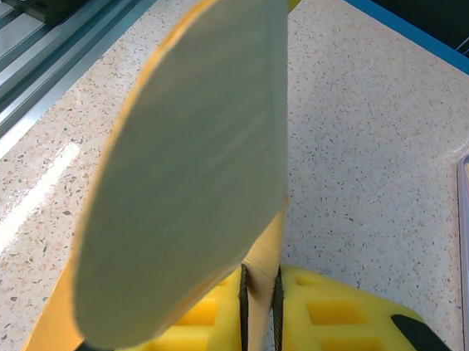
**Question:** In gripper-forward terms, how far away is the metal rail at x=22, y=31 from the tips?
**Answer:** about 25.2 centimetres

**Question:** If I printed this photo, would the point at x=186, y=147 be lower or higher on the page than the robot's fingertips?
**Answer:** higher

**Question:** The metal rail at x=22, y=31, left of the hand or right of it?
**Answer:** left

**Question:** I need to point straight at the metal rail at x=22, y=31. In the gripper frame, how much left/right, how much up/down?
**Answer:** 22.0 centimetres to the left, 4.8 centimetres up

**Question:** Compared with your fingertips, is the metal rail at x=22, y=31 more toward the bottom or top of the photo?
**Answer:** top

